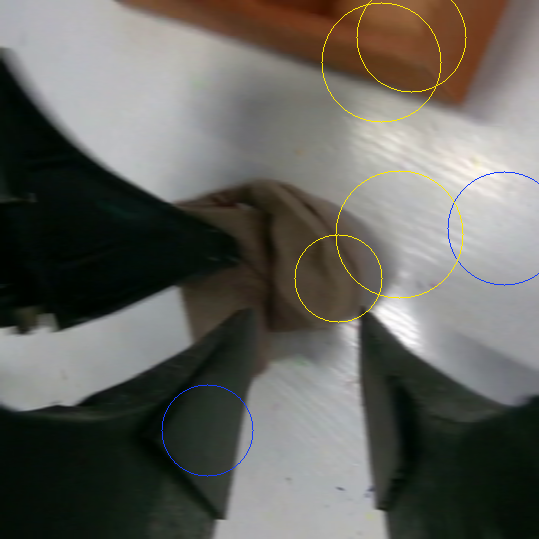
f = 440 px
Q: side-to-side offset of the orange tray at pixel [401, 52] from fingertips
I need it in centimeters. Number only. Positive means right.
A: +3.1
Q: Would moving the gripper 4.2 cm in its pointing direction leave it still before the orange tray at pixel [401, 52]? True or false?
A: True.
